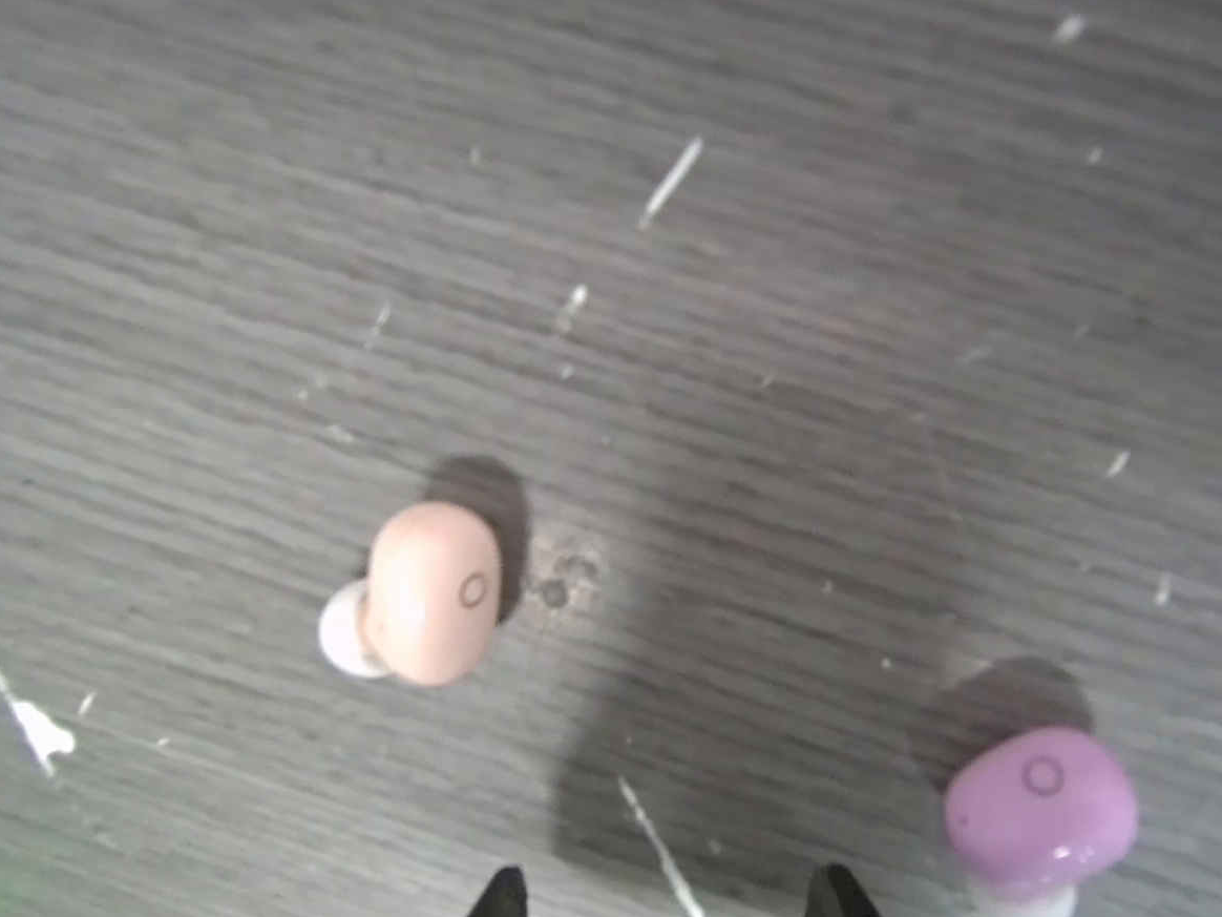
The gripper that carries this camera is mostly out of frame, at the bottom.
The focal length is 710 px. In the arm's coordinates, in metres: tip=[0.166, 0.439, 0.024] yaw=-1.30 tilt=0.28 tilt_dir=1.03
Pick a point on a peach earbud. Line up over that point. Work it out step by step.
Peach earbud: at (407, 621)
Going straight down, the gripper lands at: (679, 848)
Error right in the image ≈ -0.030 m
Error up in the image ≈ 0.038 m
Image right, in the arm's axes = (cos(yaw), sin(yaw)) = (cos(-1.30), sin(-1.30)) = (0.267, -0.964)
Image up, in the arm's axes = (-sin(yaw), cos(yaw)) = (0.964, 0.267)
Move = error right × image right + error up × image up = -0.030 × (0.267, -0.964) + 0.038 × (0.964, 0.267) = (0.029, 0.039) m
Goal = tip + move = (0.166, 0.439) + (0.029, 0.039) = (0.195, 0.478) m
Length of the move = √(0.029² + 0.039²) = 0.049 m
Lined up before the move (within 0.02 m)? 0.049 ≥ 0.02, so no
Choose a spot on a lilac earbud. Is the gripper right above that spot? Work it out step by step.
Lilac earbud: at (1037, 805)
Going straight down, the gripper lands at: (679, 848)
Error right in the image ≈ 0.045 m
Error up in the image ≈ 0.018 m
Image right, in the arm's axes = (cos(yaw), sin(yaw)) = (cos(-1.30), sin(-1.30)) = (0.267, -0.964)
Image up, in the arm's axes = (-sin(yaw), cos(yaw)) = (0.964, 0.267)
Move = error right × image right + error up × image up = 0.045 × (0.267, -0.964) + 0.018 × (0.964, 0.267) = (0.029, -0.039) m
Goal = tip + move = (0.166, 0.439) + (0.029, -0.039) = (0.195, 0.400) m
Length of the move = √(0.029² + (-0.039)²) = 0.049 m
Lined up (within 0.02 m)? 0.049 ≥ 0.02, so no
